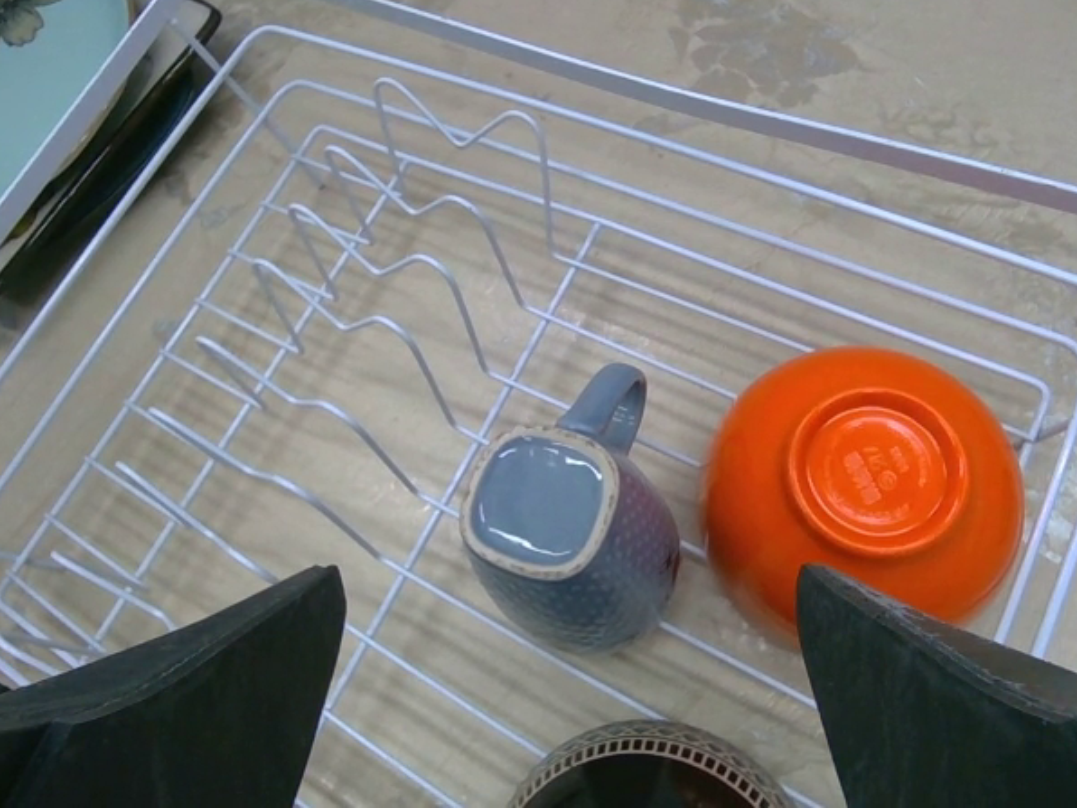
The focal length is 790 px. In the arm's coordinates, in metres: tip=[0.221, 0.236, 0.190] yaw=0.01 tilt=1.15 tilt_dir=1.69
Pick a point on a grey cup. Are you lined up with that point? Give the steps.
Grey cup: at (570, 535)
Going straight down, the gripper lands at: (671, 648)
Error right in the image ≈ -0.013 m
Error up in the image ≈ 0.021 m
Image right, in the arm's axes = (cos(yaw), sin(yaw)) = (cos(0.01), sin(0.01)) = (1.000, 0.010)
Image up, in the arm's axes = (-sin(yaw), cos(yaw)) = (-0.010, 1.000)
Move = error right × image right + error up × image up = -0.013 × (1.000, 0.010) + 0.021 × (-0.010, 1.000) = (-0.013, 0.021) m
Target = tip + move = (0.221, 0.236) + (-0.013, 0.021) = (0.208, 0.257) m
Length of the move = √((-0.013)² + 0.021²) = 0.025 m
Lined up (within 0.02 m)? 0.025 ≥ 0.02, so no
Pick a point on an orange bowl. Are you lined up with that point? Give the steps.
Orange bowl: at (862, 469)
Going straight down, the gripper lands at: (671, 648)
Error right in the image ≈ 0.069 m
Error up in the image ≈ 0.043 m
Image right, in the arm's axes = (cos(yaw), sin(yaw)) = (cos(0.01), sin(0.01)) = (1.000, 0.010)
Image up, in the arm's axes = (-sin(yaw), cos(yaw)) = (-0.010, 1.000)
Move = error right × image right + error up × image up = 0.069 × (1.000, 0.010) + 0.043 × (-0.010, 1.000) = (0.069, 0.044) m
Target = tip + move = (0.221, 0.236) + (0.069, 0.044) = (0.290, 0.280) m
Length of the move = √(0.069² + 0.044²) = 0.082 m
Lined up (within 0.02 m)? 0.082 ≥ 0.02, so no
